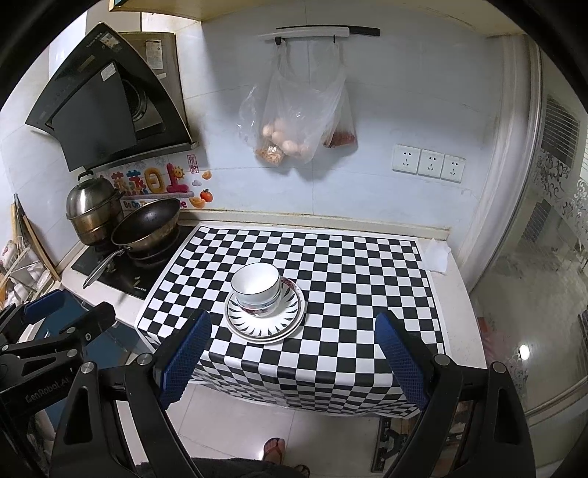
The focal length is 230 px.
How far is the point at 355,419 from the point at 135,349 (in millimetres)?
1485

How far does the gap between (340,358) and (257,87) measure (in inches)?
28.73

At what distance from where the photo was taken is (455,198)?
0.662 meters

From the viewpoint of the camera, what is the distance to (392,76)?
462 millimetres

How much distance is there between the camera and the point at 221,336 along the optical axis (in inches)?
20.93

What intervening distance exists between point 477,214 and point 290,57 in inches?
30.69

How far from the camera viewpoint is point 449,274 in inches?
25.12

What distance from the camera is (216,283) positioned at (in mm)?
678

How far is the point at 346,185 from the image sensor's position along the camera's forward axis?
2.458 feet

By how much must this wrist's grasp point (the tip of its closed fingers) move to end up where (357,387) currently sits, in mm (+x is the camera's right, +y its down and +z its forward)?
(146, 275, 302)

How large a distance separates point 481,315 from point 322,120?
0.859 m

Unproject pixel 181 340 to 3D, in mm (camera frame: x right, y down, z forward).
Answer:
(-49, 40, 86)

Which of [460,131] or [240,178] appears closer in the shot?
[460,131]

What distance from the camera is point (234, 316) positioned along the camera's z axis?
546mm

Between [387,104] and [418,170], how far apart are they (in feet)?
0.797

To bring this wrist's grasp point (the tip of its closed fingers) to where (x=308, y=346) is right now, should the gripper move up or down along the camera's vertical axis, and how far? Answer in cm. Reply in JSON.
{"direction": "down", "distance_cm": 19.3}

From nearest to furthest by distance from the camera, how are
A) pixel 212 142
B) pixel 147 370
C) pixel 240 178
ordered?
pixel 147 370 < pixel 212 142 < pixel 240 178

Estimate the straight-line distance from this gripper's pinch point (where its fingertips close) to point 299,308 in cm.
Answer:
43.2

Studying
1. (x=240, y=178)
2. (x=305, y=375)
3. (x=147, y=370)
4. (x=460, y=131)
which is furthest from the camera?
(x=240, y=178)

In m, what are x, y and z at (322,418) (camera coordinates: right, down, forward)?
(0.159, 0.896, 0.950)

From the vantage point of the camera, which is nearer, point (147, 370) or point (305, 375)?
point (147, 370)

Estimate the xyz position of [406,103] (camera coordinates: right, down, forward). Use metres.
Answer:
(0.343, -0.441, 0.507)

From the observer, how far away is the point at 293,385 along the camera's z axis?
0.488 metres

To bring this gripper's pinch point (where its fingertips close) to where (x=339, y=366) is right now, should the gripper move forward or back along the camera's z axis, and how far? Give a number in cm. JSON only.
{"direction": "forward", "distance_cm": 32.9}

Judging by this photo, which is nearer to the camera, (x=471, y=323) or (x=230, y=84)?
(x=471, y=323)

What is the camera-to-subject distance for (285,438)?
0.874 meters

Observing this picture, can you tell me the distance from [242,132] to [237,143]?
0.509 feet
